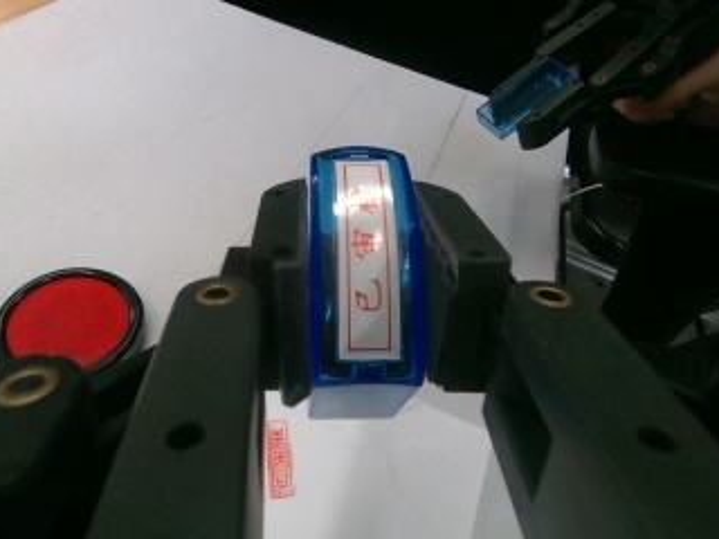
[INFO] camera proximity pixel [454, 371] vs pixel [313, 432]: pixel [454, 371]
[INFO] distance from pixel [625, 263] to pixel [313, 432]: 31.3 cm
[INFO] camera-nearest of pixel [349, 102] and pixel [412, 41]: pixel [349, 102]
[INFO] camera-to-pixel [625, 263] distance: 41.7 cm
